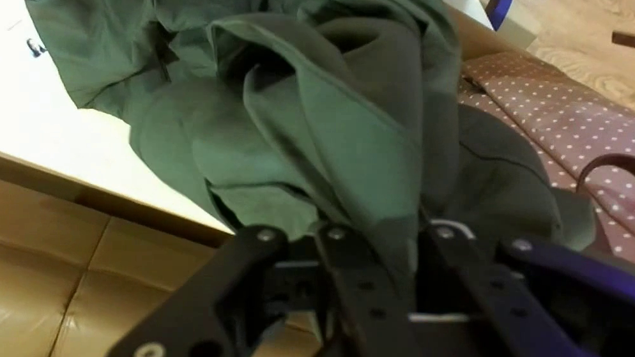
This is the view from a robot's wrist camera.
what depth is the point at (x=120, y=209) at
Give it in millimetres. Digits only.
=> 1248
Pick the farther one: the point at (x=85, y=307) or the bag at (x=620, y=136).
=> point at (x=85, y=307)
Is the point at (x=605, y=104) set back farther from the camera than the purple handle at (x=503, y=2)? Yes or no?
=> No
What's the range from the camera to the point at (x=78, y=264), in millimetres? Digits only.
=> 1003
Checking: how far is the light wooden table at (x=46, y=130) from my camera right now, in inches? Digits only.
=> 27.0
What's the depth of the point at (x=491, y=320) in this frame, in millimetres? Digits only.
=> 91
